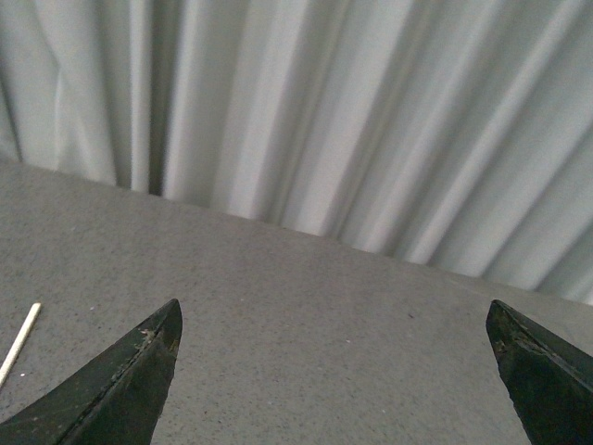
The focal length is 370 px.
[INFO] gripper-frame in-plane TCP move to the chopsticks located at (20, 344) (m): 0.279 left / 0.209 down
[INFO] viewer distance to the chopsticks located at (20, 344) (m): 0.357
